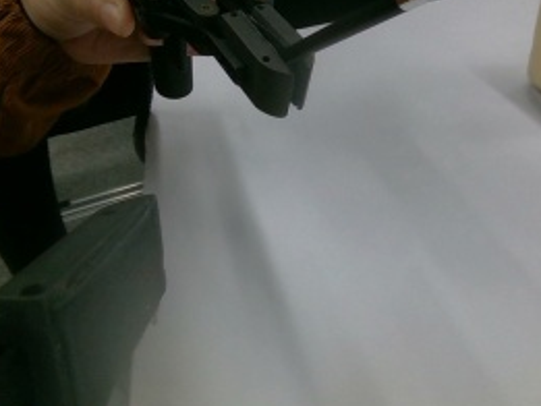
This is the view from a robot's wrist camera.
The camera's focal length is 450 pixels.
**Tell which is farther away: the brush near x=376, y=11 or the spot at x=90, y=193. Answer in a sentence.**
It's the spot at x=90, y=193.

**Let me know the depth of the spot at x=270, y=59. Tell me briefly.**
Maybe 164 millimeters.

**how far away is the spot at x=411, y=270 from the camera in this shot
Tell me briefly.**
Around 240 millimeters.

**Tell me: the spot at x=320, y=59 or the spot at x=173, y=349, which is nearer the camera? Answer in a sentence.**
The spot at x=173, y=349 is in front.

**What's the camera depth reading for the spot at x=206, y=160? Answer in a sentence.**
The depth is 349 millimeters.

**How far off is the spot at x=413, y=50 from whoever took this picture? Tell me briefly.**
Maybe 413 millimeters.

